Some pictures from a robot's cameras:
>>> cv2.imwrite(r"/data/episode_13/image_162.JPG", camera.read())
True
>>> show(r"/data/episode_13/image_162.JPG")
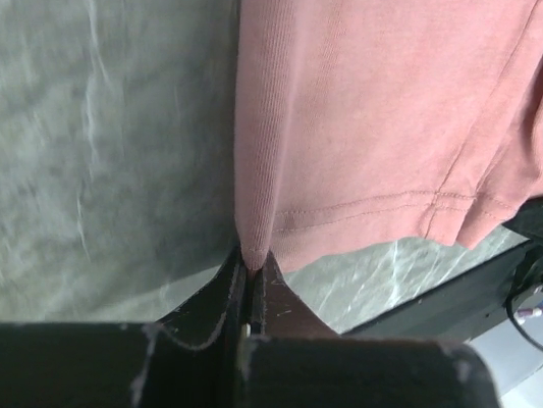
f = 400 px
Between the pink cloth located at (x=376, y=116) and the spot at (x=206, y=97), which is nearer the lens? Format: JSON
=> {"value": "spot at (x=206, y=97)"}
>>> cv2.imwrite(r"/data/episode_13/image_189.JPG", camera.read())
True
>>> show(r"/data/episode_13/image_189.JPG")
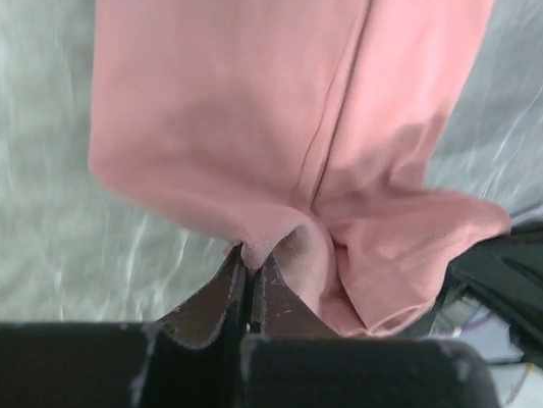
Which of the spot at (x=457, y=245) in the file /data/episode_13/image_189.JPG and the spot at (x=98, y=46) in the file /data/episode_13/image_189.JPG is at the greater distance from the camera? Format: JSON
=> {"value": "spot at (x=457, y=245) in the file /data/episode_13/image_189.JPG"}
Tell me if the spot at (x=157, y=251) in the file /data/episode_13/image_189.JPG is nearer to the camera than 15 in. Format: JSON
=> {"value": true}
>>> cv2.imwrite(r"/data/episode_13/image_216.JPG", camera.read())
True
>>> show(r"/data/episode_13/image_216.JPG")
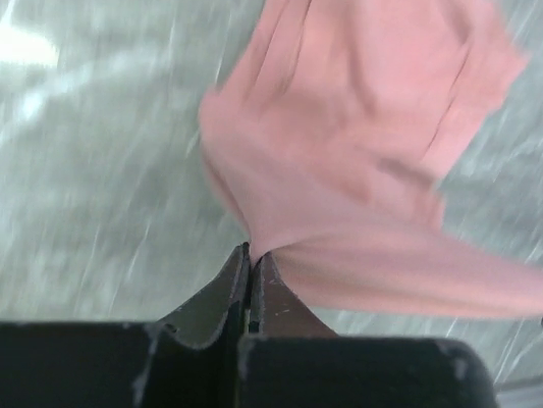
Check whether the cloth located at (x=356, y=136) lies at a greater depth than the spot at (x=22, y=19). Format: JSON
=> {"value": true}
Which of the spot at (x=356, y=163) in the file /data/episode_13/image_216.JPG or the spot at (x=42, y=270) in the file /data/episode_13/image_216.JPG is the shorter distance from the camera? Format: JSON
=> {"value": "spot at (x=42, y=270) in the file /data/episode_13/image_216.JPG"}
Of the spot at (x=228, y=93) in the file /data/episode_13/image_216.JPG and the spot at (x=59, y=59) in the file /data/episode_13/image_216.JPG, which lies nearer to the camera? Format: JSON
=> {"value": "spot at (x=59, y=59) in the file /data/episode_13/image_216.JPG"}
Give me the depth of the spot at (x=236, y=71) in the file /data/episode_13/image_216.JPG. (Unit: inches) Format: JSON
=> {"value_in": 11.4}
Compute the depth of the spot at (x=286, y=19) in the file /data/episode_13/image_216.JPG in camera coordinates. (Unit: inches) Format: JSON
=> {"value_in": 11.6}
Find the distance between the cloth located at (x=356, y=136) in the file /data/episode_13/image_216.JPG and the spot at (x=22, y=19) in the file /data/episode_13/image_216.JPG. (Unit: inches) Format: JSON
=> {"value_in": 9.6}
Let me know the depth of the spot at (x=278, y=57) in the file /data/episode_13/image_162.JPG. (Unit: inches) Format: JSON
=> {"value_in": 3.9}
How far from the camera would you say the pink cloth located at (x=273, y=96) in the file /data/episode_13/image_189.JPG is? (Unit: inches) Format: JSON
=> {"value_in": 8.5}
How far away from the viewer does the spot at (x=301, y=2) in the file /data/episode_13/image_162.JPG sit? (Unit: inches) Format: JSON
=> {"value_in": 3.8}
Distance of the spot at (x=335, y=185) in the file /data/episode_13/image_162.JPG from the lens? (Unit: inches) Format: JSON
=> {"value_in": 6.0}
